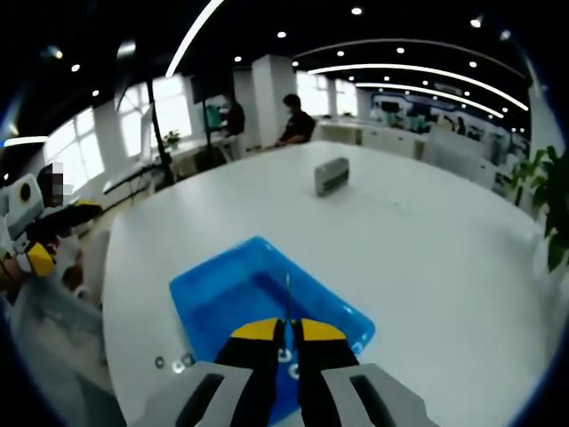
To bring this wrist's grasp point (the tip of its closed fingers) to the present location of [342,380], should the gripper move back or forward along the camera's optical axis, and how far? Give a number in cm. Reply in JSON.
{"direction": "back", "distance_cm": 8.0}

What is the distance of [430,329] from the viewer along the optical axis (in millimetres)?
142

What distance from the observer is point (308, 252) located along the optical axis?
274 millimetres

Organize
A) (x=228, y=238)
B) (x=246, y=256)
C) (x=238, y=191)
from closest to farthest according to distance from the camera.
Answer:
(x=246, y=256) → (x=228, y=238) → (x=238, y=191)

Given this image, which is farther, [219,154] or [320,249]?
[219,154]

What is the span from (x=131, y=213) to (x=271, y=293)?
59.0 centimetres

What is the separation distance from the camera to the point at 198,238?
1.053 feet

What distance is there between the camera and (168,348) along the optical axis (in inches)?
5.85

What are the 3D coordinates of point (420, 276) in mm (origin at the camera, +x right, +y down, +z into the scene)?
(184, 68, 206)

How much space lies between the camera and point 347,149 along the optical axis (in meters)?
0.878

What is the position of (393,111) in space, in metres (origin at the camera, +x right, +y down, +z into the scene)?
(2.797, -3.042, 3.717)

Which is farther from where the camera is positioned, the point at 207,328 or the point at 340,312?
the point at 207,328

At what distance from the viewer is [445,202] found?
0.368 m

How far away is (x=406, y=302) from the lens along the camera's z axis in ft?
0.589

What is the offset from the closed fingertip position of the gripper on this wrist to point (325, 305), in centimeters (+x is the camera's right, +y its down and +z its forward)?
(3.0, 0.7, 2.7)

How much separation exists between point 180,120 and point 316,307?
435.7 centimetres

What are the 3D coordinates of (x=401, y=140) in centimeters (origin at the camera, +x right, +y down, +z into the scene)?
(143.4, -108.1, 188.1)

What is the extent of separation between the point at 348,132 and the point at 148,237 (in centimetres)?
364.2

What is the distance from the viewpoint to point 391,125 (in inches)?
156.02

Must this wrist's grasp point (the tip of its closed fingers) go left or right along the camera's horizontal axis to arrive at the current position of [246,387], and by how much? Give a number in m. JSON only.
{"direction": "left", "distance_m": 0.017}

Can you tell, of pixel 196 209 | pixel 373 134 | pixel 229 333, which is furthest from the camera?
pixel 373 134

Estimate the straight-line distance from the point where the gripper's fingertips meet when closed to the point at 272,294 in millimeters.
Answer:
90

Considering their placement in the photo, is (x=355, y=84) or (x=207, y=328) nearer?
(x=207, y=328)

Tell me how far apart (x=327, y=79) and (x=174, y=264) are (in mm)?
6422

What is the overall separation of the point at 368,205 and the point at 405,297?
0.757 ft

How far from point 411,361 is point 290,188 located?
438 mm

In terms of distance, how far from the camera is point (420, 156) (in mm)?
2086
